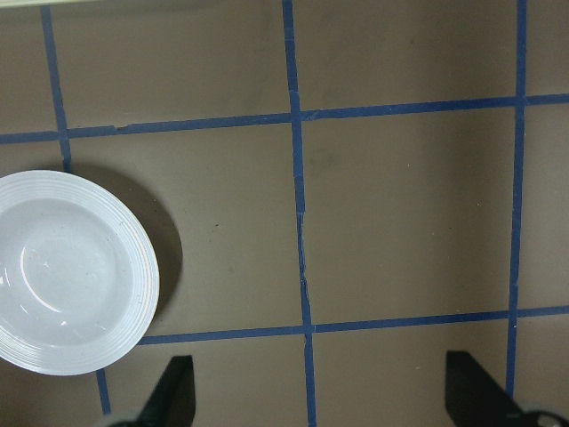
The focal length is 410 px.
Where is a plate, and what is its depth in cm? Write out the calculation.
Position in the image: (62, 271)
Opposite edges: (79, 177), (79, 374)
Size in the image = 374 - 177 = 197 px
Physical size ≈ 21.4 cm
Distance from the camera = focal length × physical size / size in the image = 410 × 21.4 / 197 = 44.5 cm
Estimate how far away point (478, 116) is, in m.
0.438
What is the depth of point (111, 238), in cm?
43.9
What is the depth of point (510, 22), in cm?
42.2
